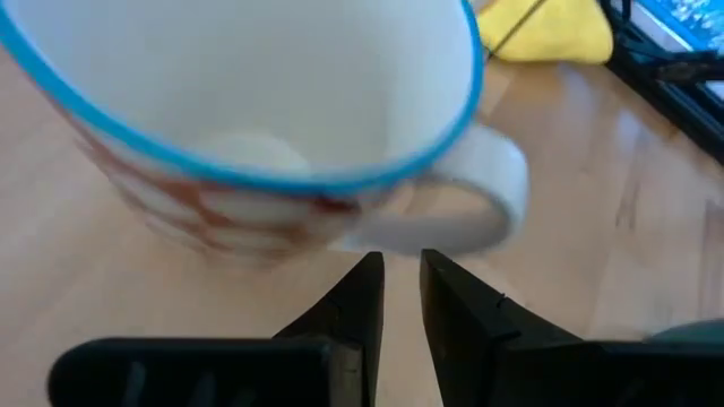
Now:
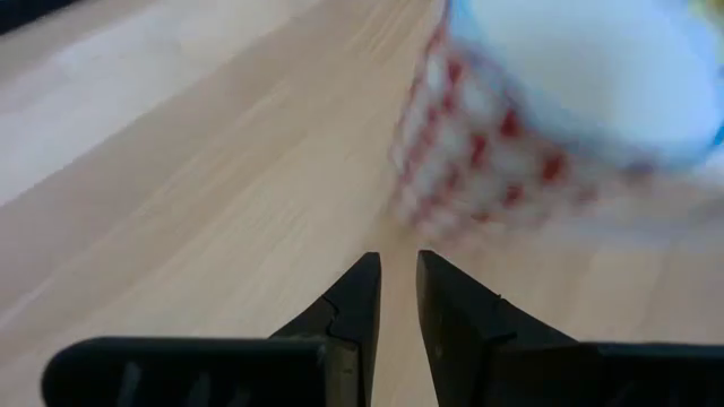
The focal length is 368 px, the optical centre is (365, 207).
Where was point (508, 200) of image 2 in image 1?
moved
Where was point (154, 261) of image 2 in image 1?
out of view
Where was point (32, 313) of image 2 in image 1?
out of view
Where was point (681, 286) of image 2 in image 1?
[531, 219]
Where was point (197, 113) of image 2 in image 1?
out of view
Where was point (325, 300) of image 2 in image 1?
on the gripper
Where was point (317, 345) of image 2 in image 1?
on the gripper
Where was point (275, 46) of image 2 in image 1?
out of view
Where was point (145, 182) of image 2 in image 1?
out of view
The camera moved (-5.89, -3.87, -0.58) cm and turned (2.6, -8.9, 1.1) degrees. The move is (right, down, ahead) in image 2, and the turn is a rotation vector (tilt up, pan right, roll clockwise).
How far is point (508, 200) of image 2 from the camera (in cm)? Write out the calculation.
Match in image 1: it moved, so can't triangulate
Depth by eye: about 11.7 cm
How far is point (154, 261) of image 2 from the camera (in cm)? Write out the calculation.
Match in image 1: out of view, so can't triangulate
Depth by eye: about 15.4 cm
